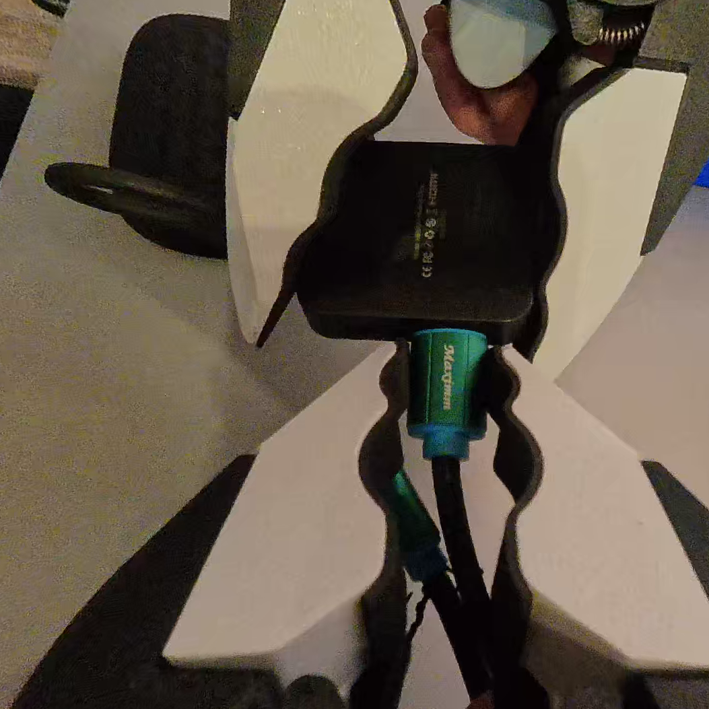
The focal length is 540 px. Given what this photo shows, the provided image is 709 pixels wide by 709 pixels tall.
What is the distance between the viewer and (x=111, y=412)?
217mm

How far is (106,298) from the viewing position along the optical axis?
0.247 meters

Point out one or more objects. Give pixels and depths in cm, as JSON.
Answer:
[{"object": "green plug", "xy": [445, 383], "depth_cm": 13.2}]

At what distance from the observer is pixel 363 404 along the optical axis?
4.25 inches

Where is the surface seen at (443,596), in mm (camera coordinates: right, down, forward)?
(22, 58, 124)

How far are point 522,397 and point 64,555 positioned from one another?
0.156 metres

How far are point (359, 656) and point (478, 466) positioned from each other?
162 mm

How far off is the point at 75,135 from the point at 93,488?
0.616ft

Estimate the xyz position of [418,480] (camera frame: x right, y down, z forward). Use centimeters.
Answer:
(2.7, 5.2, 21.4)

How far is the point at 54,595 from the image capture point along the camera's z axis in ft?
0.582

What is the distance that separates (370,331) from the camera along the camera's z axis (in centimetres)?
14.7

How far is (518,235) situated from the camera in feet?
0.482

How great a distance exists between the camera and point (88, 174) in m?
0.153

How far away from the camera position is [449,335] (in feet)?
0.447

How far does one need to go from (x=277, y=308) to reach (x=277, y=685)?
0.103 m
